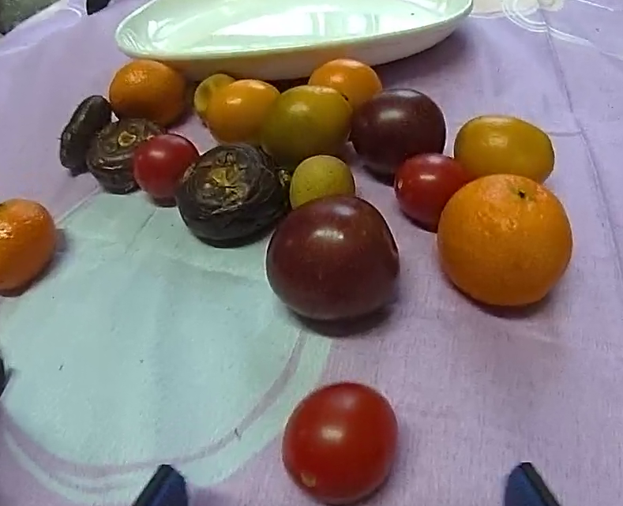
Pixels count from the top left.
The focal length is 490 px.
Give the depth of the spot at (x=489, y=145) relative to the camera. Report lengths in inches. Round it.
Its depth is about 7in.
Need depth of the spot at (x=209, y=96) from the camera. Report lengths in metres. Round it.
Its depth is about 0.24m.
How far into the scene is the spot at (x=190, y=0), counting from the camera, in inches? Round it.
About 15in from the camera.
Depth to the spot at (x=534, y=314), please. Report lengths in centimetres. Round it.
Its depth is about 15cm.
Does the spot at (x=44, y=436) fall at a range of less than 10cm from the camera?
no
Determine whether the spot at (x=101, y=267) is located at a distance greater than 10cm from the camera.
yes
